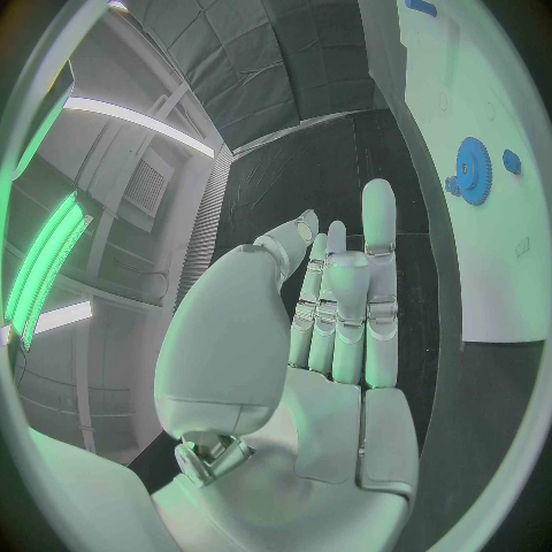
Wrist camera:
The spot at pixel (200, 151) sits 55.4 in from the camera.
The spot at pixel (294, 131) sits 39.7 in from the camera.
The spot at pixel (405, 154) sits 23.8 in from the camera.
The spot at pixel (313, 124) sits 37.2 in from the camera.
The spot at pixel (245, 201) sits 41.4 in from the camera.
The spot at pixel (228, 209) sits 44.2 in from the camera.
